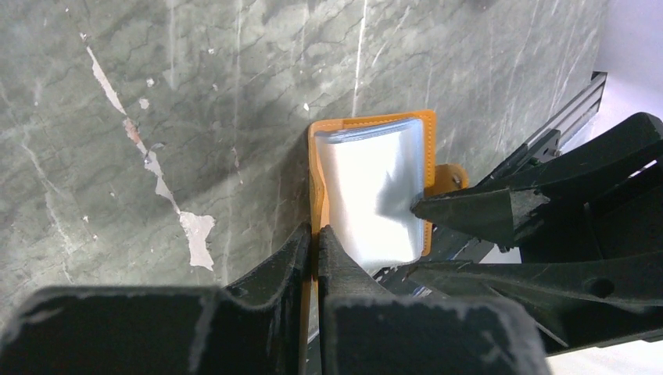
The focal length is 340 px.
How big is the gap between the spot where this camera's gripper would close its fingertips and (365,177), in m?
0.060

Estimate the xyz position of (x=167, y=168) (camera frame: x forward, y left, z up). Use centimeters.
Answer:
(15.0, 7.3, 1.0)

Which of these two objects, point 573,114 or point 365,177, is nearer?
point 365,177

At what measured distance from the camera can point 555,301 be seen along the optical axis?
161mm

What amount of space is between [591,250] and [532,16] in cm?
25.9

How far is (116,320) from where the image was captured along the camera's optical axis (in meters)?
0.032

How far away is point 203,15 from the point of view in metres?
0.139

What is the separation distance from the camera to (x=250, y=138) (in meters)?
0.172

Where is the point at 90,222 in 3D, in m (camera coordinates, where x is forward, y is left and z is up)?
(0.137, 0.099, -0.013)

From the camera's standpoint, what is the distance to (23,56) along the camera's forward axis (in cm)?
10.9

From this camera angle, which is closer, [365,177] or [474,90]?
[365,177]

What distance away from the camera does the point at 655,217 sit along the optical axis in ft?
0.487

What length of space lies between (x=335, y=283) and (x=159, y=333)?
0.178 ft

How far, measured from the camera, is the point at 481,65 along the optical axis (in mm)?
291

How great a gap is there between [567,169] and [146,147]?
0.658 ft

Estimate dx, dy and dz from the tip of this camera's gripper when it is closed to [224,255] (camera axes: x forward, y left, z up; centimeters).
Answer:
(3.6, 5.2, -1.9)

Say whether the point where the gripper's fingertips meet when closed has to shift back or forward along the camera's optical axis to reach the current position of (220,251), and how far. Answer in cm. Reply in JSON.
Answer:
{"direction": "forward", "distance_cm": 3.4}

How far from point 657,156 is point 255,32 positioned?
190mm

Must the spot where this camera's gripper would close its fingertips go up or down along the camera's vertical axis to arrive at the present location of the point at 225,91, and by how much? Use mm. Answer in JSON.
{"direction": "up", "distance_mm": 63}

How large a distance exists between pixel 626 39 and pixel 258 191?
630mm

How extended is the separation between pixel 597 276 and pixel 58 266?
0.720 ft

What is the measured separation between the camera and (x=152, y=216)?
0.153 meters

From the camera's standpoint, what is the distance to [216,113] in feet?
0.513

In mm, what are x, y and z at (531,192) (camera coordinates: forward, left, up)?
(177, -106, -2)

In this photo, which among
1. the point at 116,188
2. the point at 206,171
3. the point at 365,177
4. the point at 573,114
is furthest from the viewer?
the point at 573,114

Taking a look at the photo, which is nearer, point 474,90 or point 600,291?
point 600,291

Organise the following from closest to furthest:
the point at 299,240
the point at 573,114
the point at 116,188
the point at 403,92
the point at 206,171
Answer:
1. the point at 299,240
2. the point at 116,188
3. the point at 206,171
4. the point at 403,92
5. the point at 573,114
